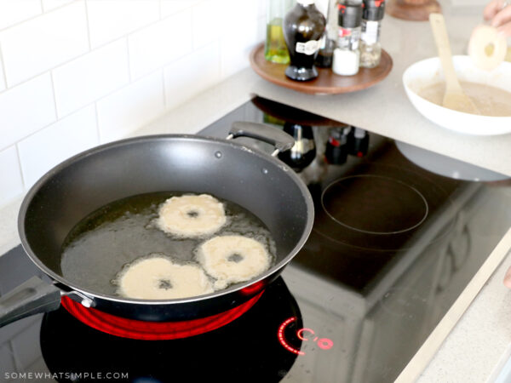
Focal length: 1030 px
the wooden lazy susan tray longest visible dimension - 0.8 ft
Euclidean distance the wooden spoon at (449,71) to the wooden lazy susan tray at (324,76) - 0.7 ft
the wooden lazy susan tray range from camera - 6.0 ft
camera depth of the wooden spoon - 5.9 ft
